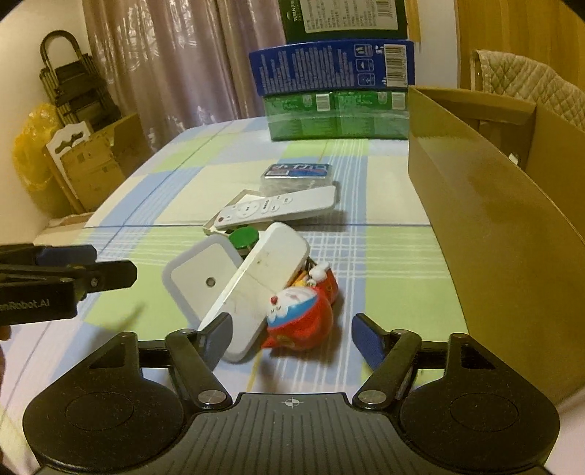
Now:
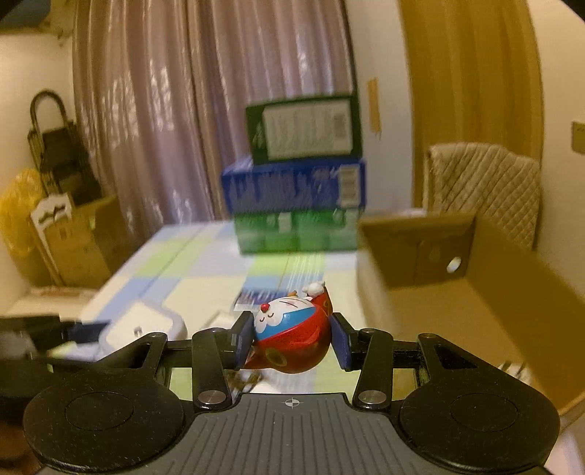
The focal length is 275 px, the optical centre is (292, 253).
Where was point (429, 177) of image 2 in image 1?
[477, 80]
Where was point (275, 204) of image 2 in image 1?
[312, 82]
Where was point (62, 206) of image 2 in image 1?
[80, 134]
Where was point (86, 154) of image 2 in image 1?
[104, 82]
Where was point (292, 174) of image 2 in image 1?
[331, 49]
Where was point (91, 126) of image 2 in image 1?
[107, 55]
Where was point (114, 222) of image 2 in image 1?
[135, 139]
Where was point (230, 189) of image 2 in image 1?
[260, 67]
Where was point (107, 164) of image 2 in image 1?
[127, 89]
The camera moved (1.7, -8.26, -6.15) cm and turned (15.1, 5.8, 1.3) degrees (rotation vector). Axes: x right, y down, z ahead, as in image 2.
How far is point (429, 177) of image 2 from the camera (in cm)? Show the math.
In image 1: (477, 80)
Lens distortion: too large to triangulate
Estimated depth: about 62.8 cm
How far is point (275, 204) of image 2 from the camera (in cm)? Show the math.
In image 1: (312, 82)
Lens distortion: too large to triangulate
Estimated depth: about 52.5 cm
